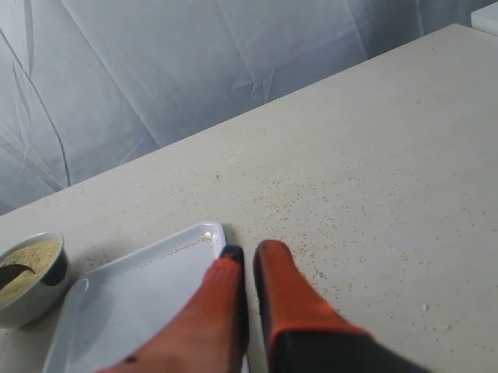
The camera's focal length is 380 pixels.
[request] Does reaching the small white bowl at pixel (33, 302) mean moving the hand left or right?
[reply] left
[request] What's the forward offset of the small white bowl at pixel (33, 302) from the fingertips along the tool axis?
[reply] 223 millimeters
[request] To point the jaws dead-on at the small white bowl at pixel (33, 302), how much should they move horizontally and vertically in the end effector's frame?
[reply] 216 millimeters left; 189 millimeters down
